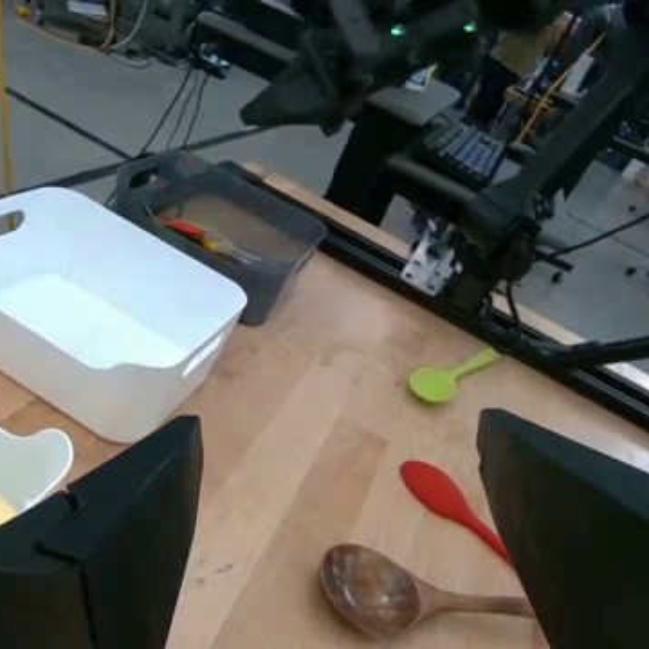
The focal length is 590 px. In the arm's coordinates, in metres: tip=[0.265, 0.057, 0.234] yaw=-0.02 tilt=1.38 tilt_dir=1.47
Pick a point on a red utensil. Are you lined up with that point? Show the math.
Red utensil: pixel (429, 484)
Going straight down, the gripper lands: below the picture
Offset right in the picture ≈ 0.208 m
Offset up in the picture ≈ 0.254 m
Picture right, in the arm's axes = (cos(yaw), sin(yaw)) = (cos(-0.02), sin(-0.02)) = (1.000, -0.020)
Picture up, in the arm's axes = (-sin(yaw), cos(yaw)) = (0.020, 1.000)
Move = offset right · picture right + offset up · picture up = 0.208 · (1.000, -0.020) + 0.254 · (0.020, 1.000) = (0.213, 0.250) m
New position = tip + move = (0.265, 0.057) + (0.213, 0.250) = (0.478, 0.307) m
Length of the move = √(0.213² + 0.250²) = 0.328 m
Lined up (within 0.02 m)? 0.328 ≥ 0.02, so no
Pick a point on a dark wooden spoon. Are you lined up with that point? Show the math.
Dark wooden spoon: pixel (381, 597)
Going straight down, the gripper lands: below the picture
Offset right in the picture ≈ 0.137 m
Offset up in the picture ≈ 0.129 m
Picture right, in the arm's axes = (cos(yaw), sin(yaw)) = (cos(-0.02), sin(-0.02)) = (1.000, -0.020)
Picture up, in the arm's axes = (-sin(yaw), cos(yaw)) = (0.020, 1.000)
Move = offset right · picture right + offset up · picture up = 0.137 · (1.000, -0.020) + 0.129 · (0.020, 1.000) = (0.140, 0.126) m
New position = tip + move = (0.265, 0.057) + (0.140, 0.126) = (0.405, 0.183) m
Length of the move = √(0.140² + 0.126²) = 0.188 m
Lined up (within 0.02 m)? 0.188 ≥ 0.02, so no
